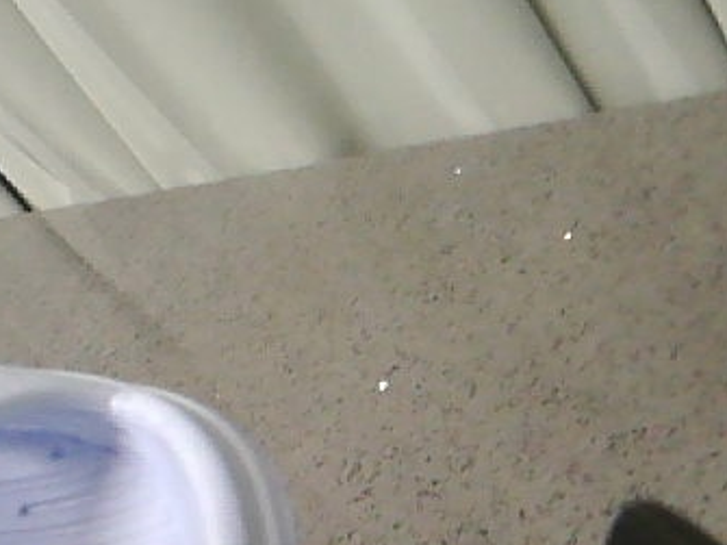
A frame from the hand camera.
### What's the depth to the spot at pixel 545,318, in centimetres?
44.4 cm.

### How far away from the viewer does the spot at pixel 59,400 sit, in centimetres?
16.7 cm.

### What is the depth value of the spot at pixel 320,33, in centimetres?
62.5 cm.

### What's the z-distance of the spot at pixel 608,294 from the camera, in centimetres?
43.4 cm.

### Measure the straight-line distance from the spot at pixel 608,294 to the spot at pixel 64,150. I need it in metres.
0.525 m.

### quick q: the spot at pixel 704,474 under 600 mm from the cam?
Yes.

